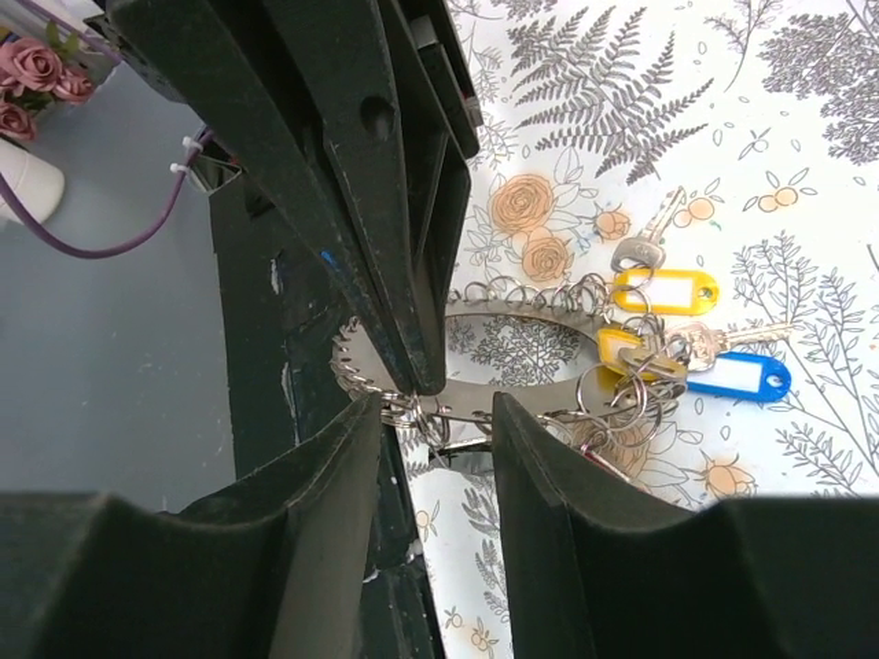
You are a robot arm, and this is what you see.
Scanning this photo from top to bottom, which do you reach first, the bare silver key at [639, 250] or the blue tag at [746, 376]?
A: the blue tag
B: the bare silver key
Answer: B
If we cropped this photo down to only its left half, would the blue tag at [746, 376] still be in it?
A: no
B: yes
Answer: A
